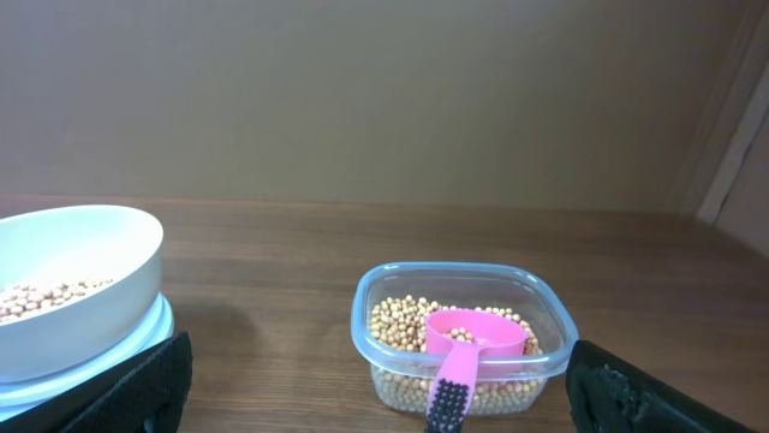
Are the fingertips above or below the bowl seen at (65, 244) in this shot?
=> Below.
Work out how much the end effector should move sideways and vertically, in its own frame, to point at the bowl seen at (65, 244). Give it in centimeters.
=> Left by 28.5 centimeters; down by 9.6 centimeters.
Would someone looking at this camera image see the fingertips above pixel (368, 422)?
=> Yes.
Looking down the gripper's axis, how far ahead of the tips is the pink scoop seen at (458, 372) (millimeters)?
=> 94 millimeters.
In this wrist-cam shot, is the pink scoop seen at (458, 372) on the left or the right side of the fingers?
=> Right.
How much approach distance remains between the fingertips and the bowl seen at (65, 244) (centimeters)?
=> 23.1 centimeters.
